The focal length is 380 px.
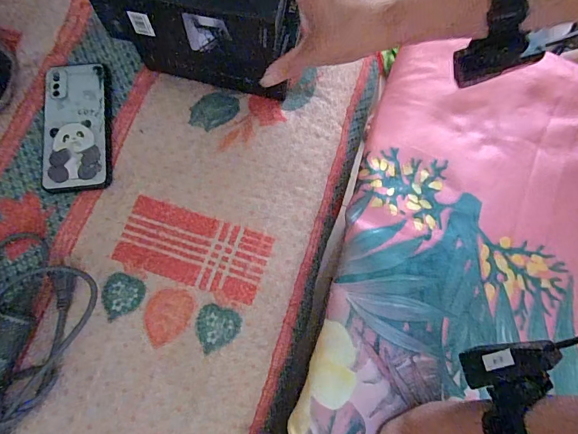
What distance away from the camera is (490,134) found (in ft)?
1.573

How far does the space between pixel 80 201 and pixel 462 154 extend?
458mm

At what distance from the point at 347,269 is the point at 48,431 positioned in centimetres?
34.1

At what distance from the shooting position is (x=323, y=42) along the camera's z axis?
1.171 ft

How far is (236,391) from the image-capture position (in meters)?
0.393

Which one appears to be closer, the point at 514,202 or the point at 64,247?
the point at 64,247

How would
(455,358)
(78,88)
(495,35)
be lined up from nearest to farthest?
1. (495,35)
2. (455,358)
3. (78,88)

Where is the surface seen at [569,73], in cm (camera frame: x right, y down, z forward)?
(36.7, -18.8, 51.4)

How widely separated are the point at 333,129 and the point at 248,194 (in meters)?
0.141

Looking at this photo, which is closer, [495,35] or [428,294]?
[495,35]

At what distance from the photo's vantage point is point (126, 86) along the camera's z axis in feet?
1.538

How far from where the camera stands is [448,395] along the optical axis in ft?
1.338

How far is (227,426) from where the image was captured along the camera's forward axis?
1.263ft

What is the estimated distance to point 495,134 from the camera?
48.0 cm

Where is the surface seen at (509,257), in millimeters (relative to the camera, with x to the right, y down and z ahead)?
(248, 45, 439)

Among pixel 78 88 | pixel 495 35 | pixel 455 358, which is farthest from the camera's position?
pixel 78 88

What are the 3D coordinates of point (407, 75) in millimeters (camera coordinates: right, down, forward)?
(151, -181, 494)

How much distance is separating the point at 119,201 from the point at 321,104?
0.274 meters

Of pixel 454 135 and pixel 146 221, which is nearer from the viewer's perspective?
pixel 146 221

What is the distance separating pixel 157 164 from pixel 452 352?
387 mm

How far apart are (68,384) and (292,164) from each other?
338 millimetres

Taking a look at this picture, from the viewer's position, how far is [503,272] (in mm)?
434

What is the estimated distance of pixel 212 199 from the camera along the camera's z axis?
1.436 feet
